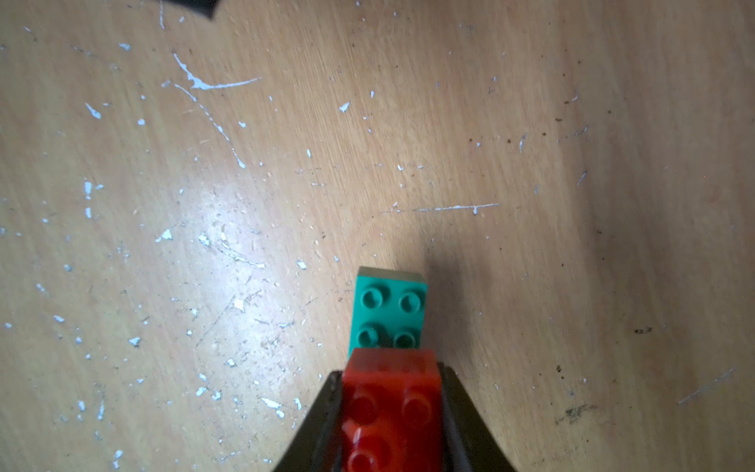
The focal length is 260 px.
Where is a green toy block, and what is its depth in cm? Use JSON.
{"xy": [389, 294], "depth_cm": 10.6}
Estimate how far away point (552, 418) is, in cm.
20.2
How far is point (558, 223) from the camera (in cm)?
19.1
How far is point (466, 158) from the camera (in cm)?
18.5
